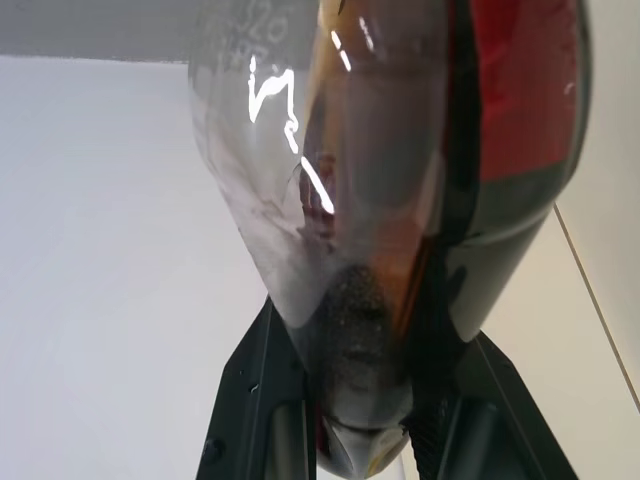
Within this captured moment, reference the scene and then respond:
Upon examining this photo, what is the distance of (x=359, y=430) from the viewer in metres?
0.068

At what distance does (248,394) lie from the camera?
0.062 m

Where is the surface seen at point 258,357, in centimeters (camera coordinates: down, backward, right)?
(2.0, -6.7, -1.1)

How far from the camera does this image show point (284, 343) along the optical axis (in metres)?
0.069

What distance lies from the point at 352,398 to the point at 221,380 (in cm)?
2.2

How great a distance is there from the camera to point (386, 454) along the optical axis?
0.256ft

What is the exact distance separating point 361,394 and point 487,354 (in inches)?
1.04

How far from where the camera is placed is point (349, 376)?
0.205 feet

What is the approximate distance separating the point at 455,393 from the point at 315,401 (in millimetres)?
23

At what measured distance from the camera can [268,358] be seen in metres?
0.067

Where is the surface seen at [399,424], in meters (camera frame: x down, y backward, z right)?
(0.032, -0.069, 0.014)

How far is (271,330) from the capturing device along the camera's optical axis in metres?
0.072

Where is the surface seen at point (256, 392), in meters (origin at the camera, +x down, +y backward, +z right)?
(0.024, -0.062, -0.010)

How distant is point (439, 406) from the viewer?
66mm

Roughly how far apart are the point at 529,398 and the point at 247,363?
0.049 metres

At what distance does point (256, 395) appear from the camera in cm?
6.2
